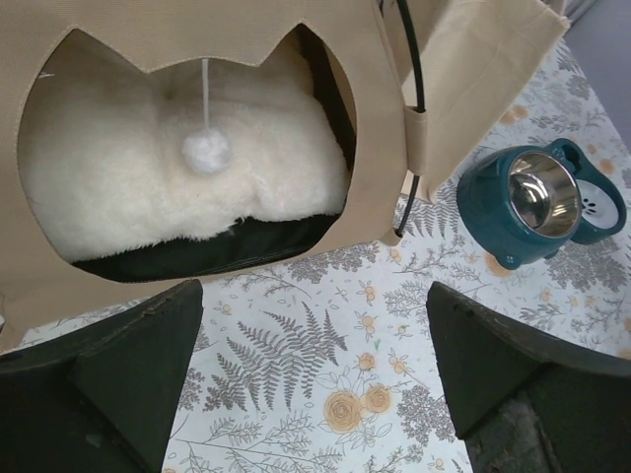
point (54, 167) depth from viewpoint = 0.292m
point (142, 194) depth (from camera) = 0.321m
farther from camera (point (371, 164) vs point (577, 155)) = point (577, 155)
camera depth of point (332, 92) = 0.393m
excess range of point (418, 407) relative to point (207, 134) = 0.104m
